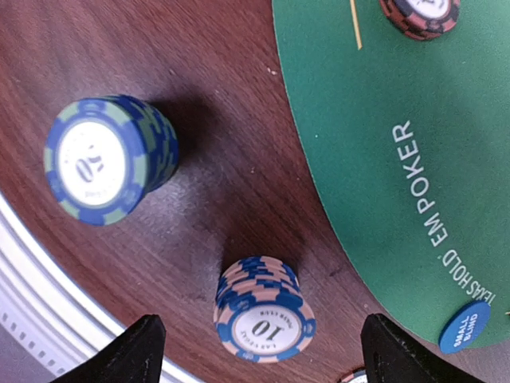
<question>If the end effector wanted to touch the blue disc at (464,327), how should it shift along each of its own axes? Reply in plain English.</question>
<answer>For the jaws to reach the blue disc at (464,327), they need to travel 5.8 inches to the right, 2.4 inches down and 1.0 inches forward.</answer>
